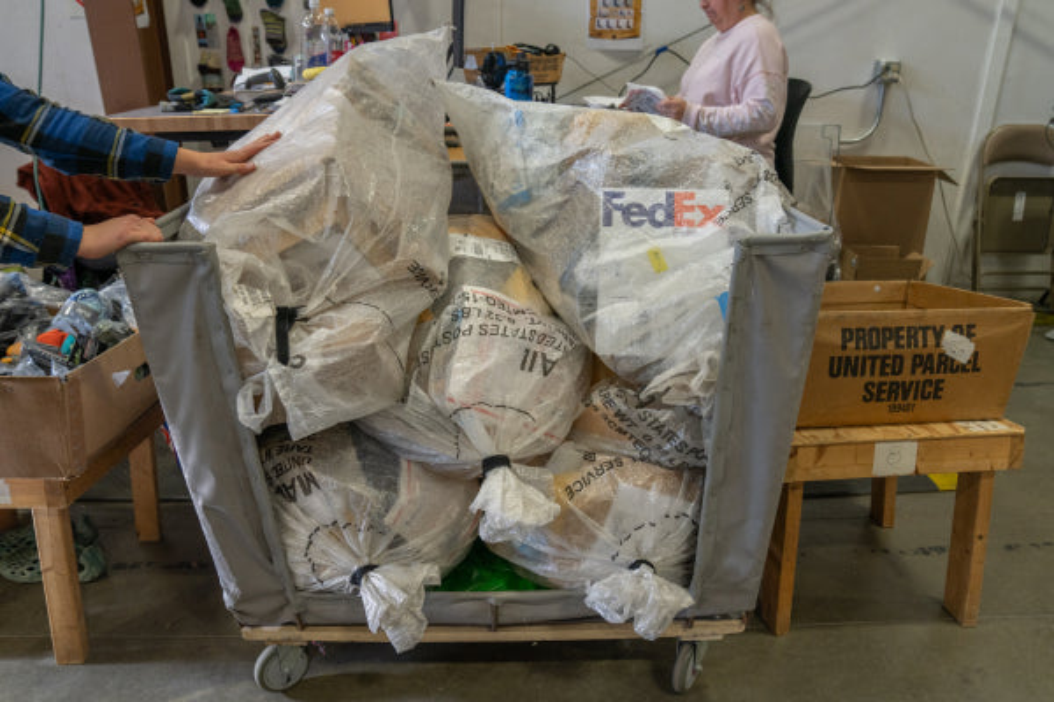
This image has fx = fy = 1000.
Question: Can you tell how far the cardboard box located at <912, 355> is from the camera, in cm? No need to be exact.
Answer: 200 centimeters.

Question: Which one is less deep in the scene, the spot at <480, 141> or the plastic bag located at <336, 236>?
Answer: The plastic bag located at <336, 236>.

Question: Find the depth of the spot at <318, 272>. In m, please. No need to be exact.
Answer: 1.67 meters.

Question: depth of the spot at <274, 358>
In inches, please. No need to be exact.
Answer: 62 inches.

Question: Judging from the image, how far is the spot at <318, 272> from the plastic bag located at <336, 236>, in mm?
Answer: 68 millimeters.

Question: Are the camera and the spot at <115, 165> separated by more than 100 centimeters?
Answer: Yes.

